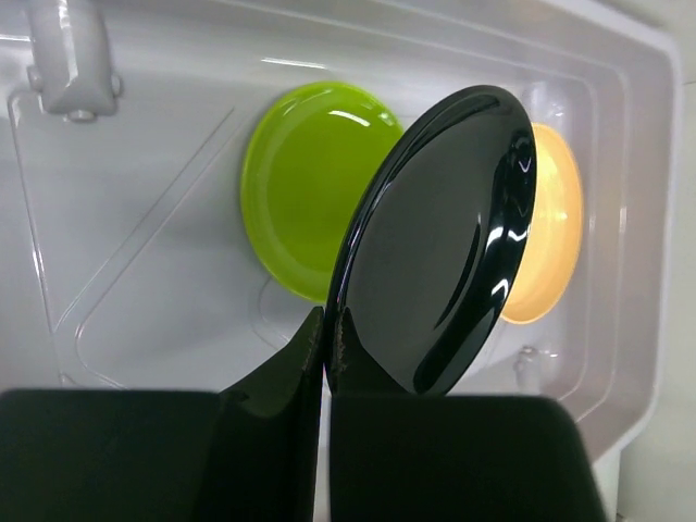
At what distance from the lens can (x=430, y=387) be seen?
0.687ft

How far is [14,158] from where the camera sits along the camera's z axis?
0.199 metres

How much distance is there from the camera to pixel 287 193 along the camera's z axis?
274 mm

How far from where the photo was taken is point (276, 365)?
0.092 metres

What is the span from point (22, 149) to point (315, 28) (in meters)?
0.169

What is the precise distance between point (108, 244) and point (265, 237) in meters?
0.087

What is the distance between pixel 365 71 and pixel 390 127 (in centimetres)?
4.4

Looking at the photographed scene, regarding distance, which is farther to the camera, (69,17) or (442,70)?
(442,70)

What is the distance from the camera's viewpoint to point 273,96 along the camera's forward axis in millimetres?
274

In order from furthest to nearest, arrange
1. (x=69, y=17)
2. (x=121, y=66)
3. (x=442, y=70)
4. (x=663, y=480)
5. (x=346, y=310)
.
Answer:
(x=663, y=480)
(x=442, y=70)
(x=121, y=66)
(x=69, y=17)
(x=346, y=310)

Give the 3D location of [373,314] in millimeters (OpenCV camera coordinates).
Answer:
(10, 20, 168)

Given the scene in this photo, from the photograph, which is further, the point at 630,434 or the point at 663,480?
the point at 663,480

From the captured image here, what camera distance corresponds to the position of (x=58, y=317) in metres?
0.216

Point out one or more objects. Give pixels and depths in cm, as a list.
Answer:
- black plate [440,245]: 18.9 cm
- yellow-orange plate [549,233]: 48.3 cm
- green plate [299,175]: 27.7 cm

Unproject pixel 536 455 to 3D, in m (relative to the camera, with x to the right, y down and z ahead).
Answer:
(0.014, 0.014, 0.031)

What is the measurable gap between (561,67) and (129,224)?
39.1 centimetres

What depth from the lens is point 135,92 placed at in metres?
0.226

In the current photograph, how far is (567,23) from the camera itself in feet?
0.969
